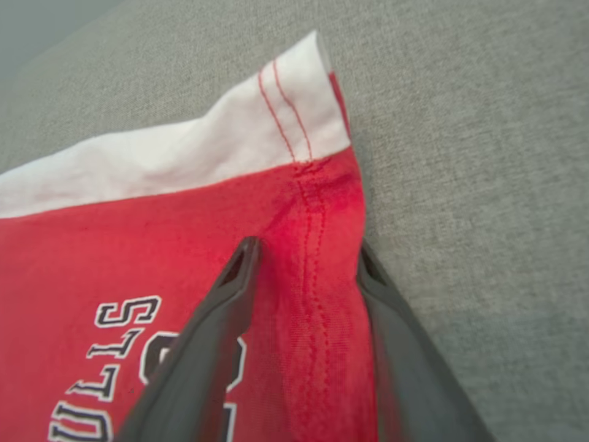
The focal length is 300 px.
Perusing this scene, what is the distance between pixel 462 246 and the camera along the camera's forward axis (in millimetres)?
79

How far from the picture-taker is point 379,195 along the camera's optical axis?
0.091m

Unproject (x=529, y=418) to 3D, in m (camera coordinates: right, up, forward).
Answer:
(0.053, -0.045, 0.066)

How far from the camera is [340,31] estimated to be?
11.3cm

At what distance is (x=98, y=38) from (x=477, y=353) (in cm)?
25.7

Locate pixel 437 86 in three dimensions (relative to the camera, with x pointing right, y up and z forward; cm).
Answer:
(4.5, 4.2, 9.4)

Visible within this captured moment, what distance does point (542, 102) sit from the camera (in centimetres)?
8.3

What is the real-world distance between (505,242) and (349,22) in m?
0.095

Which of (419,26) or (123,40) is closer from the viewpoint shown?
(419,26)

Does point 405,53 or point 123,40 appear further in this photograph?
point 123,40

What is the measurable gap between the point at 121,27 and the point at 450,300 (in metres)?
0.225

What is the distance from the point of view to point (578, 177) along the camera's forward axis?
0.075 meters

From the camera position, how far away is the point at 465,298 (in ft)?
0.250

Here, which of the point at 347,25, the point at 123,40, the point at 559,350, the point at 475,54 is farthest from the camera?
the point at 123,40

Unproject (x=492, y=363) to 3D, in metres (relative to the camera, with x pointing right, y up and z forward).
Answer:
(0.047, -0.034, 0.071)

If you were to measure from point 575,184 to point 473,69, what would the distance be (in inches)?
1.74

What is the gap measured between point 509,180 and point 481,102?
0.025 m

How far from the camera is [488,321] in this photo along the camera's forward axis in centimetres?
7.3

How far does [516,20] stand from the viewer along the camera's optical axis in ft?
0.301

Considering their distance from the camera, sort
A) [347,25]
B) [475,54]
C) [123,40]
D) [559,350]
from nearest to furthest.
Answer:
[559,350], [475,54], [347,25], [123,40]

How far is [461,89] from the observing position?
0.299ft

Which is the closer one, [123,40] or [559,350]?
[559,350]

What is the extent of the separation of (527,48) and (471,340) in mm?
87
